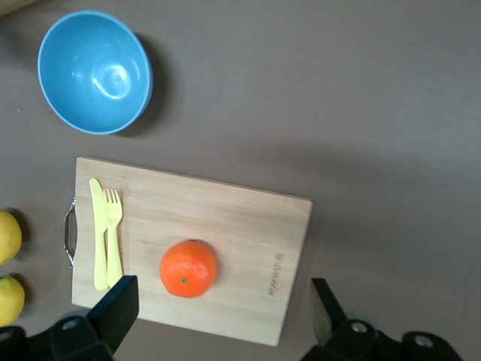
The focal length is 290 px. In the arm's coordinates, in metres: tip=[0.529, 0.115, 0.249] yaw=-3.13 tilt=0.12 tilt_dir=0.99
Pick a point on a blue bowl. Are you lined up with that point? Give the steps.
Blue bowl: at (94, 65)
Where the gripper would land: (247, 196)
Error right in the picture ≈ -0.190 m
Error up in the picture ≈ 0.173 m
Picture right, in the arm's axes = (cos(yaw), sin(yaw)) = (cos(-3.13), sin(-3.13)) = (-1.000, -0.012)
Picture up, in the arm's axes = (-sin(yaw), cos(yaw)) = (0.012, -1.000)
Move = error right × picture right + error up × picture up = -0.190 × (-1.000, -0.012) + 0.173 × (0.012, -1.000) = (0.192, -0.171) m
Target = tip + move = (0.529, 0.115) + (0.192, -0.171) = (0.721, -0.056) m
Length of the move = √(0.192² + (-0.171)²) = 0.257 m
Lined up (within 0.02 m)? 0.257 ≥ 0.02, so no
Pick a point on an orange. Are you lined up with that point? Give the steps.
Orange: at (188, 268)
Where the gripper would land: (247, 196)
Error right in the picture ≈ -0.075 m
Error up in the picture ≈ -0.083 m
Picture right, in the arm's axes = (cos(yaw), sin(yaw)) = (cos(-3.13), sin(-3.13)) = (-1.000, -0.012)
Picture up, in the arm's axes = (-sin(yaw), cos(yaw)) = (0.012, -1.000)
Move = error right × picture right + error up × picture up = -0.075 × (-1.000, -0.012) + (-0.083) × (0.012, -1.000) = (0.074, 0.084) m
Target = tip + move = (0.529, 0.115) + (0.074, 0.084) = (0.603, 0.199) m
Length of the move = √(0.074² + 0.084²) = 0.112 m
Lined up (within 0.02 m)? 0.112 ≥ 0.02, so no
